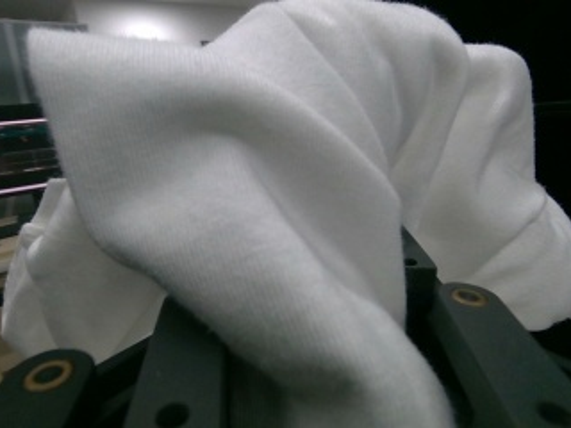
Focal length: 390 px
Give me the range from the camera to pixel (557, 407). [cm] 5.3
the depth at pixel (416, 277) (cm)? 8.0
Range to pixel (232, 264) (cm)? 6.0
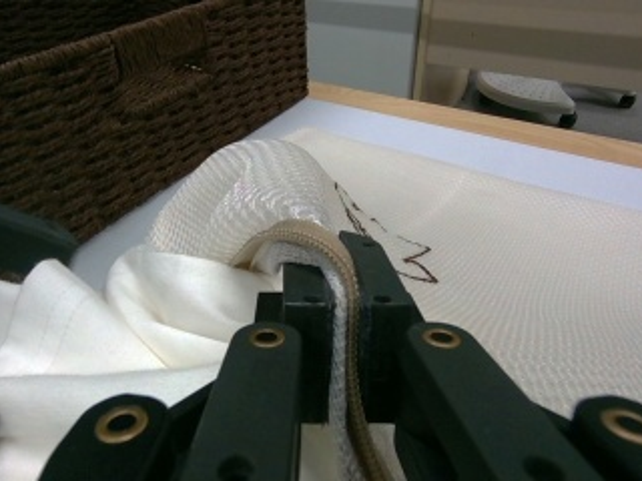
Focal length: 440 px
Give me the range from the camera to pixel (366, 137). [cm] 39.1
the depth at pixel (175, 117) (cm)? 32.3
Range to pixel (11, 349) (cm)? 12.1
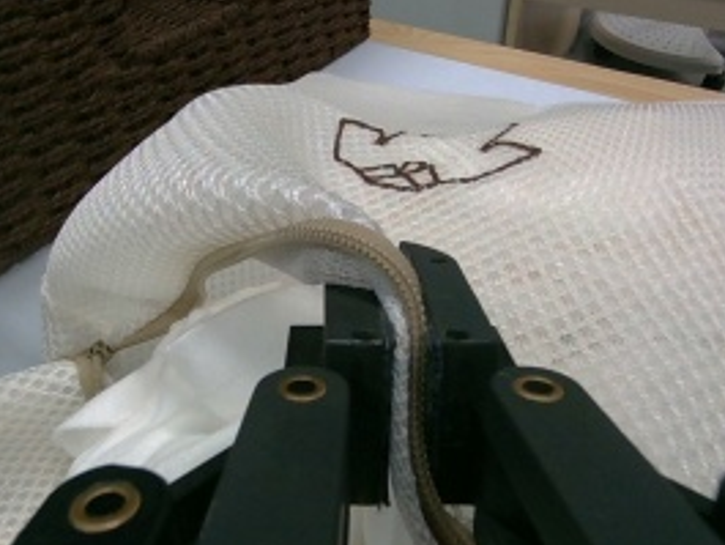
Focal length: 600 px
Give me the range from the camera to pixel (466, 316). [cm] 8.5
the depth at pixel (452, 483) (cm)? 8.2
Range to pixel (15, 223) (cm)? 26.6
